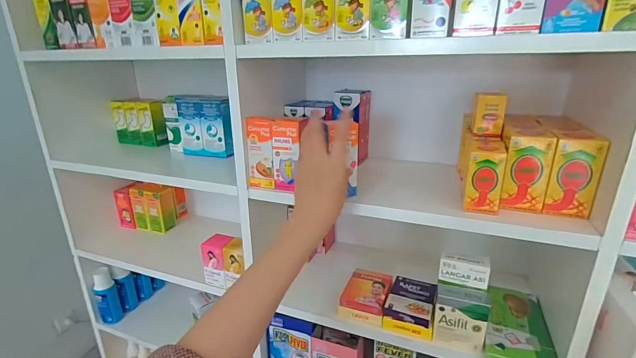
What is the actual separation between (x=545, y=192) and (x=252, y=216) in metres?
0.431

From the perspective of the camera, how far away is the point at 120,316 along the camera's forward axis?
86.7cm

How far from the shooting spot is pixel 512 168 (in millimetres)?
436

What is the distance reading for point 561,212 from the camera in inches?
17.00

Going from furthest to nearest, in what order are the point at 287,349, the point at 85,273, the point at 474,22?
1. the point at 85,273
2. the point at 287,349
3. the point at 474,22

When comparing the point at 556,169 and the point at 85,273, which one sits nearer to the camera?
the point at 556,169

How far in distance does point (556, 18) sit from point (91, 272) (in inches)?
39.51

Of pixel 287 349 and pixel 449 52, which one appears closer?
pixel 449 52

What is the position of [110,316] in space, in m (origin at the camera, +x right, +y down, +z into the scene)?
(-0.526, 0.349, 0.845)

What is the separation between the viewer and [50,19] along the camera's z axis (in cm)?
61.6

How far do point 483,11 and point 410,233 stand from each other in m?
0.442

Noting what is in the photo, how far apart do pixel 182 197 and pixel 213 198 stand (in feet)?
0.320

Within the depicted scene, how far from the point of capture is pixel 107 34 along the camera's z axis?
584 millimetres

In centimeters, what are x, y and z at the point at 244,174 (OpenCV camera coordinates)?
(-12.0, -0.8, 54.5)

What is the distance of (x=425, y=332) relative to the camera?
0.518m

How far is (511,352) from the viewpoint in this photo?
47.6 cm

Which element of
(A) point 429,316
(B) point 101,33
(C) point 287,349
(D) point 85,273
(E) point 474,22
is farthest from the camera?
(D) point 85,273

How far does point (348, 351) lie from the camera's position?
0.609m

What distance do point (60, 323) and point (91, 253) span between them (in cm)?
118.2

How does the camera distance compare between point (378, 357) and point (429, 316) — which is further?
point (378, 357)

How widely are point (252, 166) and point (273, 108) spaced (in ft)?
0.443

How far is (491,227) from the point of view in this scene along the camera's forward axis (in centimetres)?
45.8

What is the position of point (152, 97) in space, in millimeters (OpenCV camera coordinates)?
(-459, -228, 927)
